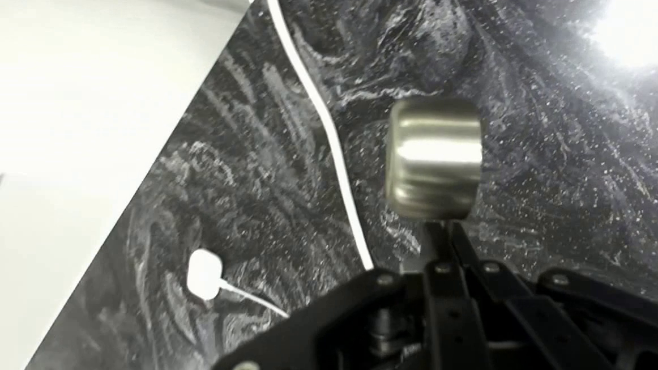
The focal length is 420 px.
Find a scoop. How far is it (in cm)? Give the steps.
Position in the image: (435, 159)
Opposite edges: (433, 97), (433, 219)
Span in pixels = 219 - 97 = 122 px
Actual span: about 4.1 cm
Depth = focal length * actual span / span in pixels = 420 * 4.1 / 122 = 14.1 cm
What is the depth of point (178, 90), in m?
0.514
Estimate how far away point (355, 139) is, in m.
0.409
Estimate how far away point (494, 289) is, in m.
0.117
